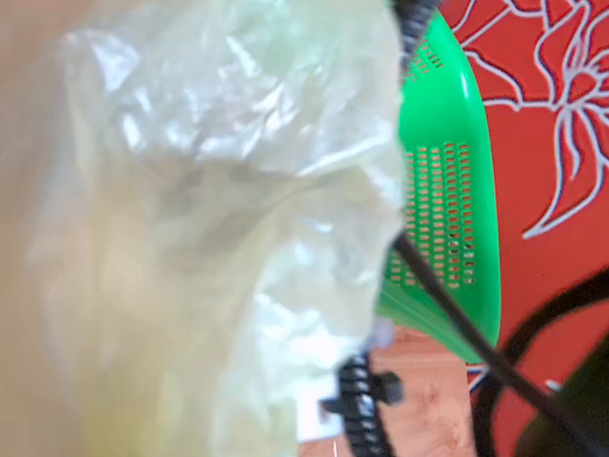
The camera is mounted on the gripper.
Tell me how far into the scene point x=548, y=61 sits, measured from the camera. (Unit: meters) About 0.72 m.
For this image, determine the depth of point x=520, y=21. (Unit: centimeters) About 74 cm.
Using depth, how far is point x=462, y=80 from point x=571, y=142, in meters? About 0.25 m.
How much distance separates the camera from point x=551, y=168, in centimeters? About 70 cm.
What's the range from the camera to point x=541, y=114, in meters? About 0.72 m.
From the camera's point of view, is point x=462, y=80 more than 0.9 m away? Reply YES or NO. NO.
